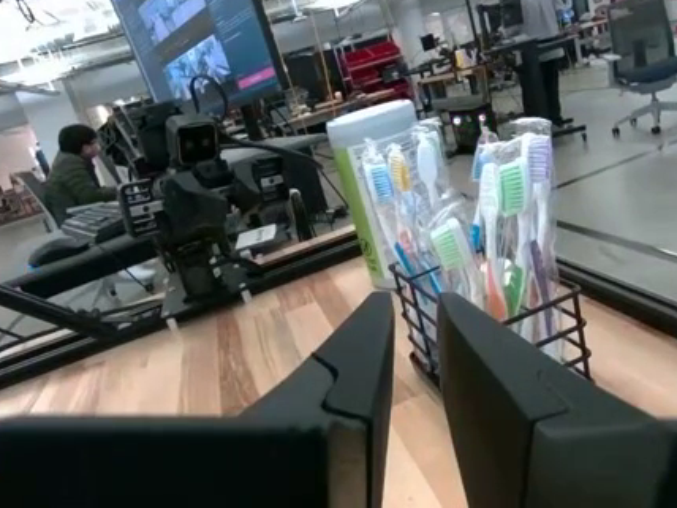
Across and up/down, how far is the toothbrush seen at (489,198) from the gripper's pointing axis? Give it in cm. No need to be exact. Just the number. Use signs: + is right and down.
6, 4
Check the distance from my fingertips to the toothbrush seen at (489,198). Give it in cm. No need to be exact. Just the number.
21
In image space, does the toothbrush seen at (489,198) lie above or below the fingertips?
above
